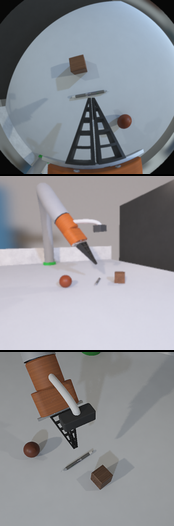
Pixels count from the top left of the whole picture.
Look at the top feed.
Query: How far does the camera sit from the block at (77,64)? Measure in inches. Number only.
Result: 5.8
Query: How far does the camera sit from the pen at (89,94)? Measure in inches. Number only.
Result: 6.8
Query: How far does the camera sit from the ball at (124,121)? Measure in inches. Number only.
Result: 5.2
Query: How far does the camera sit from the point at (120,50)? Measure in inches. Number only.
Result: 6.8
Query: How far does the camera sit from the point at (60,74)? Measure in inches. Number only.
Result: 7.5
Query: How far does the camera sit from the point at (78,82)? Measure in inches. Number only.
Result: 7.2
